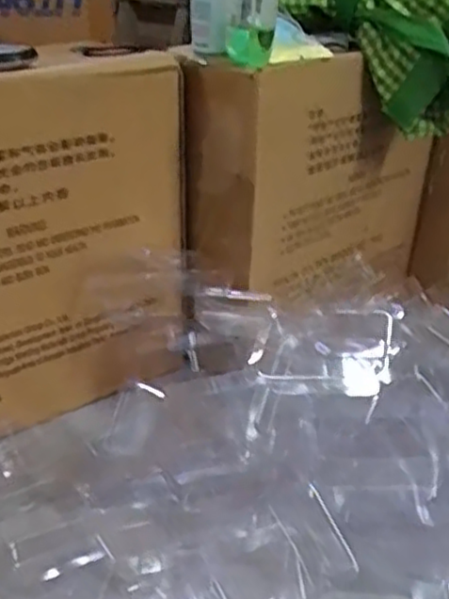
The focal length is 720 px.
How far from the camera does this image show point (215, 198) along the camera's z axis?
59.5 centimetres

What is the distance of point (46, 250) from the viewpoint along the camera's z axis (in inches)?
21.46

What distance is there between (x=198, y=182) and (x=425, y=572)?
1.120 feet

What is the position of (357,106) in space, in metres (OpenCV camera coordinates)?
(0.113, -0.164, 0.628)

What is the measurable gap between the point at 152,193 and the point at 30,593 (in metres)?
0.315

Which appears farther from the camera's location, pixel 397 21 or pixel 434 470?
pixel 397 21

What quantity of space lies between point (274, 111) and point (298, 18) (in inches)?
5.11

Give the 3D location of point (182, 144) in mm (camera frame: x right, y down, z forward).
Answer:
(-34, -125, 590)

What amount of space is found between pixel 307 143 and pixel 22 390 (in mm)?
308

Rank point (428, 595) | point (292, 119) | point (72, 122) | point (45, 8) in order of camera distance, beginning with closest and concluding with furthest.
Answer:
point (428, 595) < point (72, 122) < point (292, 119) < point (45, 8)

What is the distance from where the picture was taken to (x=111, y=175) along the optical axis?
0.562 m

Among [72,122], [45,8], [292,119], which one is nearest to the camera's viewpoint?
[72,122]

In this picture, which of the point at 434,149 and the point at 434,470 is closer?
the point at 434,470

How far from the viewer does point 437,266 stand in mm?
802

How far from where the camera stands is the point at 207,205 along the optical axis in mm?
601

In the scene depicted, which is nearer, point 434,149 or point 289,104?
point 289,104

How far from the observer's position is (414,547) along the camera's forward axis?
1.486 feet

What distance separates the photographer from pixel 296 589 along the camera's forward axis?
17.01 inches

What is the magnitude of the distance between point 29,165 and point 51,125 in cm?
3.3

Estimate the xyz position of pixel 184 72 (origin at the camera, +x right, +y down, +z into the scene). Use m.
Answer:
(-0.031, -0.175, 0.570)

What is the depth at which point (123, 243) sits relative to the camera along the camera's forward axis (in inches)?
23.15

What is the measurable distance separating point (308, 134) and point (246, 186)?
0.072 m

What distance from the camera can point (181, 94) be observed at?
573 mm
